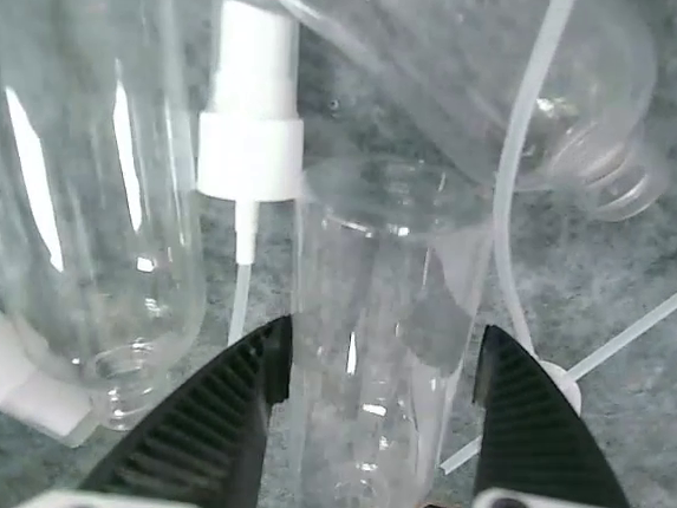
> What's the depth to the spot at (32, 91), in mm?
129 millimeters
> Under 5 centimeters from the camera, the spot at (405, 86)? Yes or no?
no
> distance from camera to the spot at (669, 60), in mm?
125 millimeters
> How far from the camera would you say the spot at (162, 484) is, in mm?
84 millimeters
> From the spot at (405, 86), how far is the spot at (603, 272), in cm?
7.6 centimeters
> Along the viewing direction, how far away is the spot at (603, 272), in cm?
14.8 centimeters
